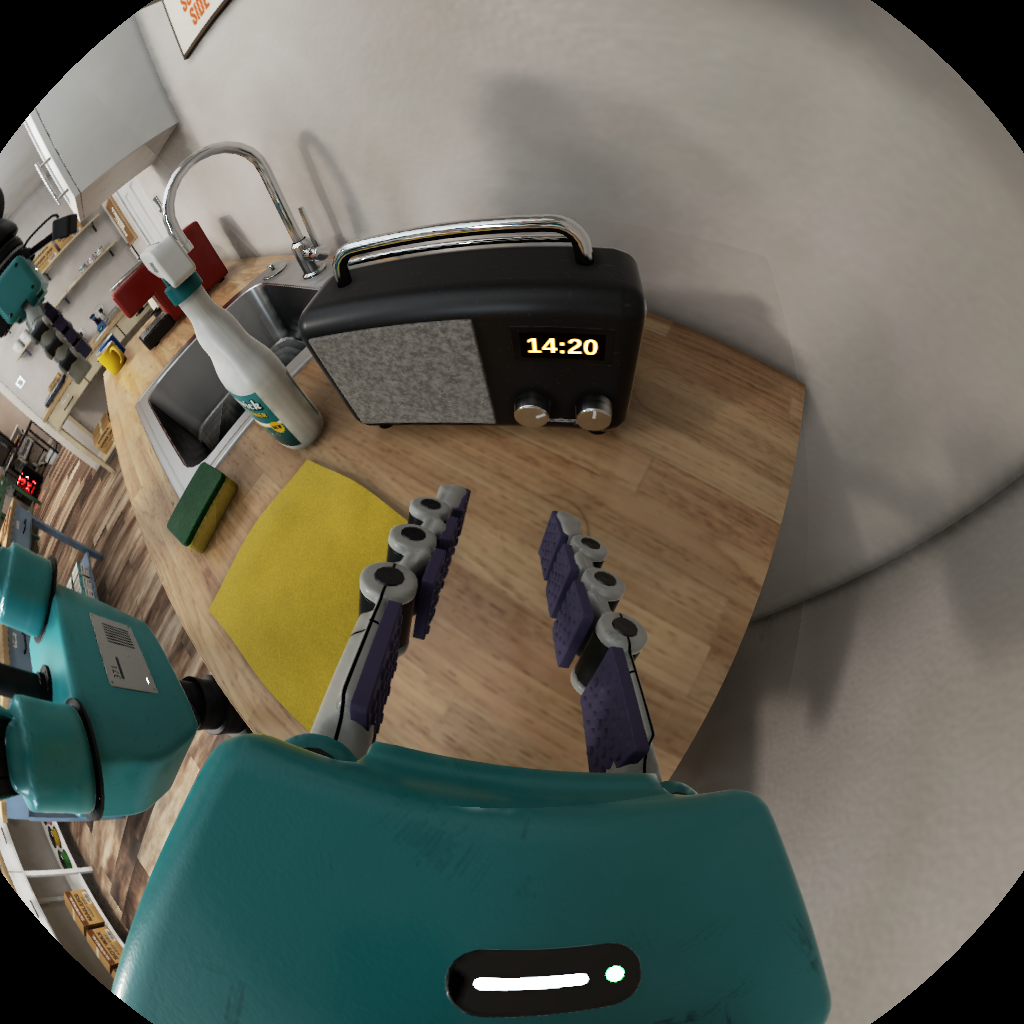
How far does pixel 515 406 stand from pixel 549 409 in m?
0.026

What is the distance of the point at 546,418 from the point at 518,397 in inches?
1.04

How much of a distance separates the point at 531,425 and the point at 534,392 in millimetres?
27

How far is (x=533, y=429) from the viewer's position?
0.340 m

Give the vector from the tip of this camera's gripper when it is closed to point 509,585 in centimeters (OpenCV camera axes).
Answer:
(0.1, 4.4, 13.3)

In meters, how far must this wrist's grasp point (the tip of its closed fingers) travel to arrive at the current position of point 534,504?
0.161

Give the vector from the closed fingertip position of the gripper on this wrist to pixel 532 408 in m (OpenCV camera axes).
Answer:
(0.018, -0.087, 0.117)

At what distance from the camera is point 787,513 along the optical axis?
521 millimetres

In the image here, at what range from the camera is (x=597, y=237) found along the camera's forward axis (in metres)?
0.348

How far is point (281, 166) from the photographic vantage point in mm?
410

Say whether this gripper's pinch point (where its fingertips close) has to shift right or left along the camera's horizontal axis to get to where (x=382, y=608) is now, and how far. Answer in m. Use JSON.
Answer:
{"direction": "left", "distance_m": 0.027}

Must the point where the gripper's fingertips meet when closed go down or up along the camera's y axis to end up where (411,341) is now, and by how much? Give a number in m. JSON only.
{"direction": "up", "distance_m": 0.129}

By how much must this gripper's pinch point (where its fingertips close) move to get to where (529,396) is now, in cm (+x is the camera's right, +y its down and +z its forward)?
(1.6, -9.7, 11.9)

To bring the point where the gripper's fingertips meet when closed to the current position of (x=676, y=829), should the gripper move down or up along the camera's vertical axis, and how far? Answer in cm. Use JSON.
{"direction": "down", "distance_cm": 2.8}

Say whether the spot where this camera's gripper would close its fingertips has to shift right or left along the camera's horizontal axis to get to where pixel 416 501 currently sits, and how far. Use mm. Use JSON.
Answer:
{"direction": "left", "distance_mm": 32}

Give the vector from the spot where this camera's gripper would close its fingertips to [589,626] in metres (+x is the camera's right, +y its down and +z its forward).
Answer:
(0.025, 0.020, -0.048)

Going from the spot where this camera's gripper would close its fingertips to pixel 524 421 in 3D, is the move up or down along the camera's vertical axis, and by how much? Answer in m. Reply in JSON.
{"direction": "up", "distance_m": 0.081}

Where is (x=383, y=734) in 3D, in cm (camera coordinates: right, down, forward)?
(-9.8, 16.9, 24.1)

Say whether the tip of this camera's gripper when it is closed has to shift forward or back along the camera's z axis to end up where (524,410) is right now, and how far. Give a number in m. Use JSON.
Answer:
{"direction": "forward", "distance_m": 0.120}

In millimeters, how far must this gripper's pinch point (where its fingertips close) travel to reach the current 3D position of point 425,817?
121
